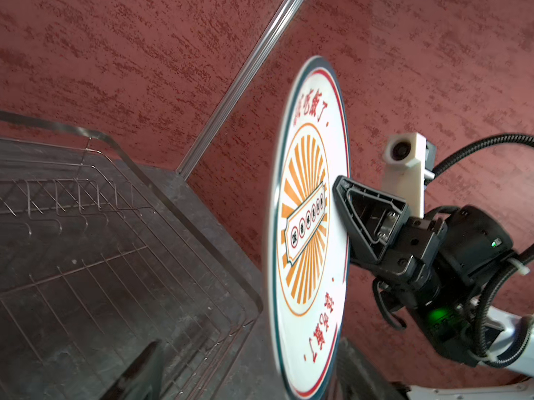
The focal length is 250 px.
**does moving the round white sunburst plate at (306, 247) to the dish rack at (57, 270) mean bringing it closer to the camera or farther from the camera?**
Farther.

**Keeping the round white sunburst plate at (306, 247) where it is, which way must the dish rack at (57, 270) be moved to reach it, right or left?**
Right.

